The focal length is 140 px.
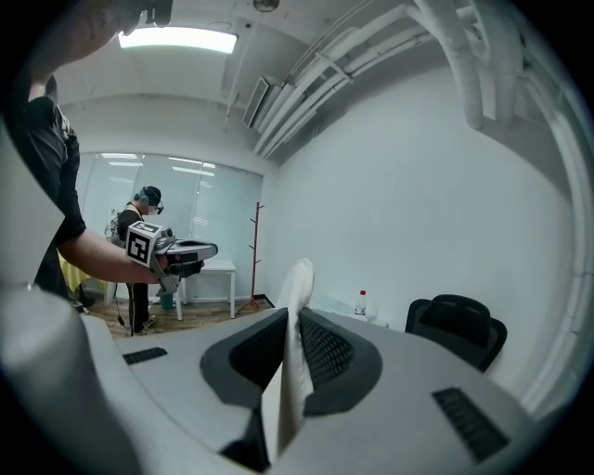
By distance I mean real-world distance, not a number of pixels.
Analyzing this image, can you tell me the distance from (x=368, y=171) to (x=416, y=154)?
35.0 centimetres

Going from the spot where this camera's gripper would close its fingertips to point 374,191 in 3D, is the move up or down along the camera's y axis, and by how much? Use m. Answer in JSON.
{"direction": "up", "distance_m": 0.394}

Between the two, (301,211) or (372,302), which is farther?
(301,211)

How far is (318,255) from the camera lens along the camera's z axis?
1313 millimetres

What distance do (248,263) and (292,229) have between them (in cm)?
104.4

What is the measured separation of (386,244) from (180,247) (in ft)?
3.181

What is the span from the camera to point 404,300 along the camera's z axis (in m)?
0.655

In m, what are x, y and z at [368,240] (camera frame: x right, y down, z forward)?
(0.487, 0.003, 0.897)

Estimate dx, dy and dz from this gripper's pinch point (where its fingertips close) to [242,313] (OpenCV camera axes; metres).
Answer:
(-0.798, 1.014, 1.732)

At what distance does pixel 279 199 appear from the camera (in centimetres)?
214.5

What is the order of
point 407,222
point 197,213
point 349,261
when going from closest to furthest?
point 407,222
point 349,261
point 197,213

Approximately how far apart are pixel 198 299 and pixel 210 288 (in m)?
0.259

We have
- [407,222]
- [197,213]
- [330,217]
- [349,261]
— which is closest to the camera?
[407,222]

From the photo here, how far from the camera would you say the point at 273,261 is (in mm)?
2164

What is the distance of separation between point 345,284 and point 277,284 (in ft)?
3.986

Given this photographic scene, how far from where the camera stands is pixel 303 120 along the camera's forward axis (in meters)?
1.315

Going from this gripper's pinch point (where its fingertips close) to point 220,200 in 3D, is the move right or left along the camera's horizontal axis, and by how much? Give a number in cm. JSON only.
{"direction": "left", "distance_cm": 117.8}

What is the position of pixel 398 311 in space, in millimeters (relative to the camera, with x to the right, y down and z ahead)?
(596, 419, 669)

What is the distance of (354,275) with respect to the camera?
97.0 cm

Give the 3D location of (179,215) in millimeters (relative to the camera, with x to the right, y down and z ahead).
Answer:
(-1711, -358, 1659)

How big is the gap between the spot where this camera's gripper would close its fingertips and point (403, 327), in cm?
93.0

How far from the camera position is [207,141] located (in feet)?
5.572

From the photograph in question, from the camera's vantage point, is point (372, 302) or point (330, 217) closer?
point (372, 302)

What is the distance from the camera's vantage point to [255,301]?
2.285m

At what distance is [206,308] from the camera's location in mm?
1727

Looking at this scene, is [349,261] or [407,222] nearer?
[407,222]

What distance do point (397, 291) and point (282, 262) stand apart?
144.5 cm
